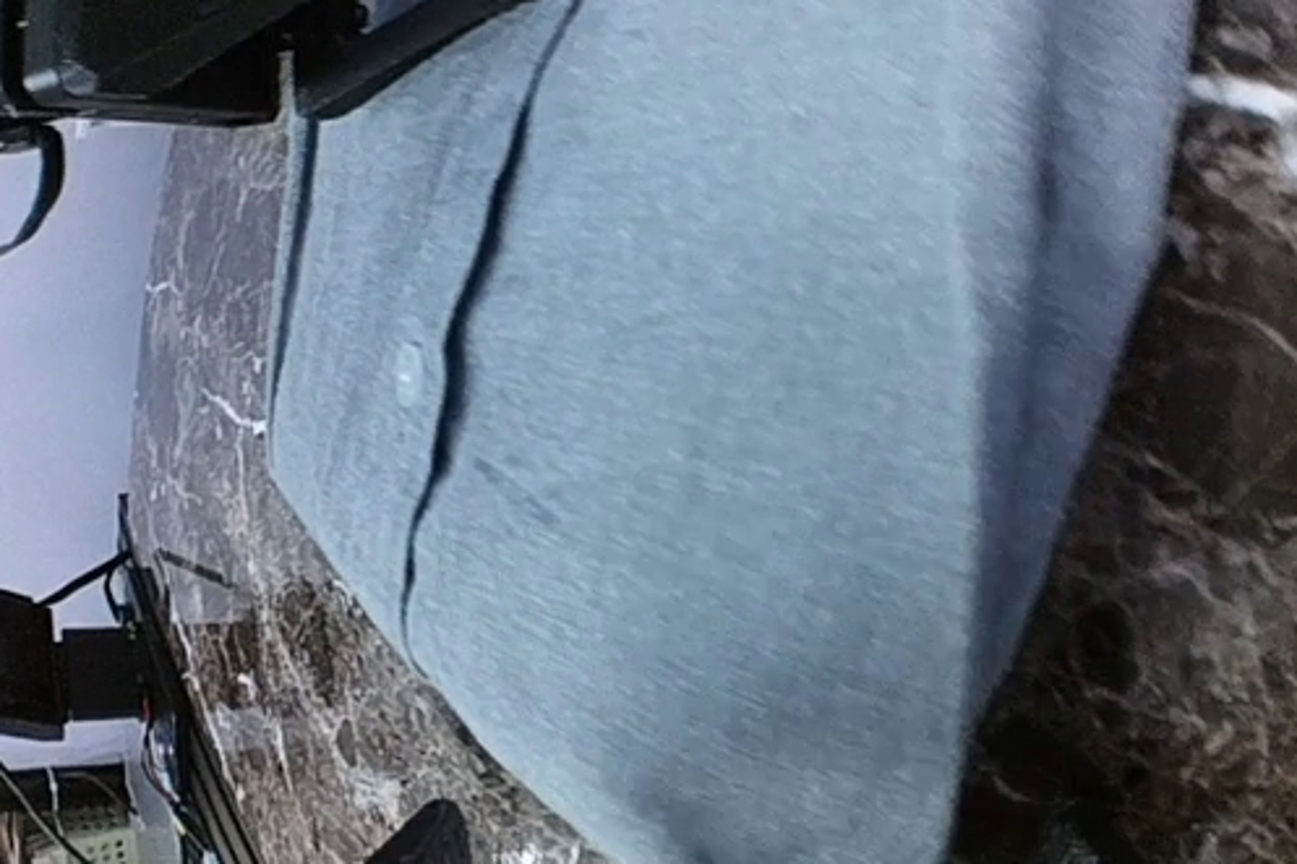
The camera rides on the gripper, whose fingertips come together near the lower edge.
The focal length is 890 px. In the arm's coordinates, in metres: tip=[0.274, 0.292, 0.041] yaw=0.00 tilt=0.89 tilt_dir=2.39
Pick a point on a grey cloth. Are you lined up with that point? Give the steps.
Grey cloth: pixel (711, 296)
Where the gripper would land if lowered vertically: (894, 787)
Gap right in the image ≈ -0.012 m
Gap up in the image ≈ 0.067 m
Image right, in the arm's axes = (cos(yaw), sin(yaw)) = (cos(0.00), sin(0.00)) = (1.000, 0.000)
Image up, in the arm's axes = (-sin(yaw), cos(yaw)) = (0.000, 1.000)
Move = gap right * image right + gap up * image up = -0.012 * (1.000, 0.000) + 0.067 * (0.000, 1.000) = (-0.012, 0.067) m
Goal = tip + move = (0.274, 0.292) + (-0.012, 0.067) = (0.262, 0.359) m
Distance to move = sqrt((-0.012)^2 + 0.067^2) = 0.068 m
Lined up (within 0.02 m)? 0.068 >= 0.02, so no
